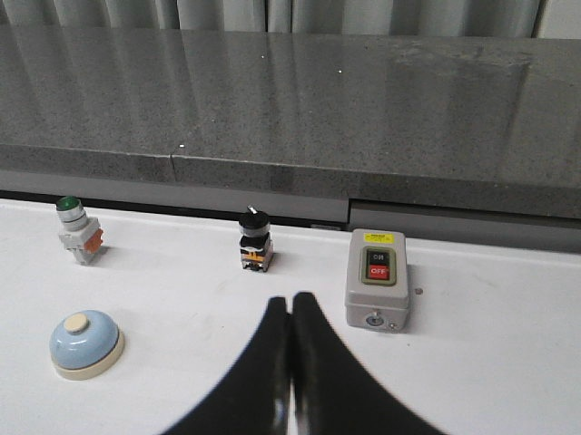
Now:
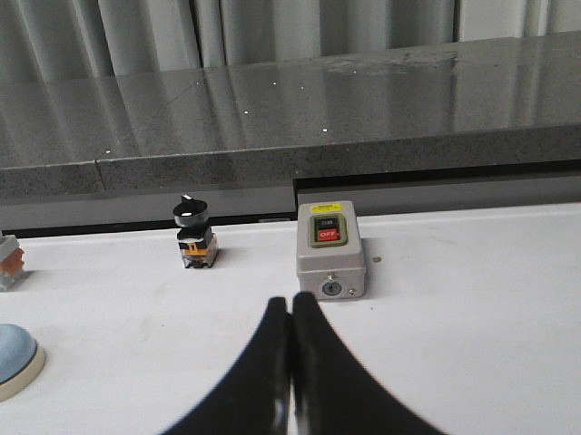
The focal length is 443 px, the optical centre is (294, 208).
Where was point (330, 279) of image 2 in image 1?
[375, 314]
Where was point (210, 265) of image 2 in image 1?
[265, 270]
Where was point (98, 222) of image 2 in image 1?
[166, 205]
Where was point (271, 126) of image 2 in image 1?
[335, 137]
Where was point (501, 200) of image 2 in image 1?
[547, 245]
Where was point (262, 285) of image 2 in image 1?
hidden
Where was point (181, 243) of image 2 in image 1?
[242, 249]
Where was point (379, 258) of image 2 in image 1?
[421, 290]
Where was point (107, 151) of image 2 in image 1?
[181, 145]
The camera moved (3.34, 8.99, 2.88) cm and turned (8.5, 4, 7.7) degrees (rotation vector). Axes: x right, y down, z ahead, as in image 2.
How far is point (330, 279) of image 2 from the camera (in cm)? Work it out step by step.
Same point in image 1: (375, 314)
Lens distortion: small
Corrected for the turn = (375, 314) rotated by (-8.5, -4, -7.7) degrees = (365, 374)
Parallax in y = 374 − 279 = 95 px
Pixels from centre = 374 − 208 = 166 px
Depth = (focal length × move down − pixels from centre × move ahead) ÷ parallax = (443 × 8.99 − 166 × 2.88) ÷ 95 = (3982.57 − 478.08) ÷ 95 = 3504.49 ÷ 95 = 36.9 cm
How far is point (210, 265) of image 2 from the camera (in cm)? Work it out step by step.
Same point in image 1: (265, 270)
Lens distortion: small
Corrected for the turn = (265, 270) rotated by (-8.5, -4, -7.7) degrees = (246, 345)
Parallax in y = 345 − 265 = 80 px
Pixels from centre = 345 − 208 = 137 px
Depth = (focal length × move down − pixels from centre × move ahead) ÷ parallax = (443 × 8.99 − 137 × 2.88) ÷ 80 = (3982.57 − 394.56) ÷ 80 = 3588.01 ÷ 80 = 44.9 cm
